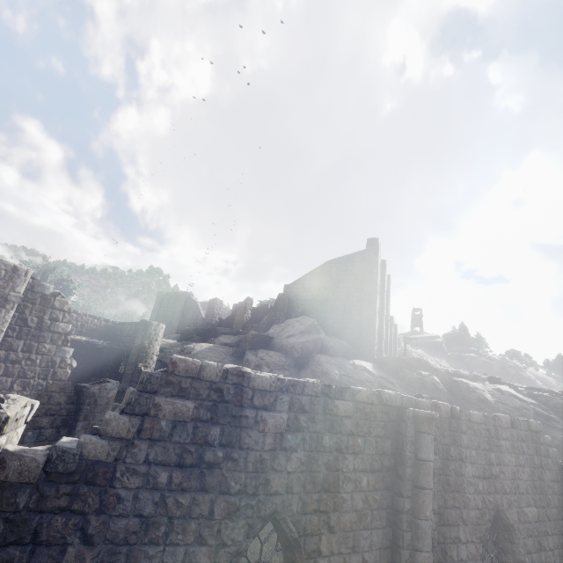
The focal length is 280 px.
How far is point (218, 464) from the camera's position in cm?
579

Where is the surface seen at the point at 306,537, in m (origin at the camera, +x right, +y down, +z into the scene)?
(0.56, 5.67, 6.25)

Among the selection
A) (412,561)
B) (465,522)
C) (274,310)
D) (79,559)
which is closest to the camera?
(79,559)

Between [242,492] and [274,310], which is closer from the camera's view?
[242,492]

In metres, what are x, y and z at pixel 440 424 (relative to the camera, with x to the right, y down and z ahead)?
(5.06, 4.56, 8.98)

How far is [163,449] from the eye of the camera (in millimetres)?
5441

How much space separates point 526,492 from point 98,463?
13.9m

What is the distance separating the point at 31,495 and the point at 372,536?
737cm

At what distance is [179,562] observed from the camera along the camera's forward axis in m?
5.13

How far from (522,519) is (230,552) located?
1052cm

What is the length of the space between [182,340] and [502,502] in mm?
25155

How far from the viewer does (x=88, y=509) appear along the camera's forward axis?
4.77 meters

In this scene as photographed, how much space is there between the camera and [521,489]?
10.1 meters

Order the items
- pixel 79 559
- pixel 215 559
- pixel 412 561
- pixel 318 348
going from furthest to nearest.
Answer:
pixel 318 348 → pixel 412 561 → pixel 215 559 → pixel 79 559

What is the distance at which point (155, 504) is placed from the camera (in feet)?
17.0

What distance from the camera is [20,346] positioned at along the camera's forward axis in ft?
36.6

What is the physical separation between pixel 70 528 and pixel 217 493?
2421mm

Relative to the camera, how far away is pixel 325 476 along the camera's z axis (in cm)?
677

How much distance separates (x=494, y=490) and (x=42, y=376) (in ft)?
57.4

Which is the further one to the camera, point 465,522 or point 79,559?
point 465,522

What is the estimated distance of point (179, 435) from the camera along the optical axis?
18.4 ft

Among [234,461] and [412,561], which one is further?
[412,561]

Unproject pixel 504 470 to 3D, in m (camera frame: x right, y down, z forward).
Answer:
(7.83, 6.62, 9.88)
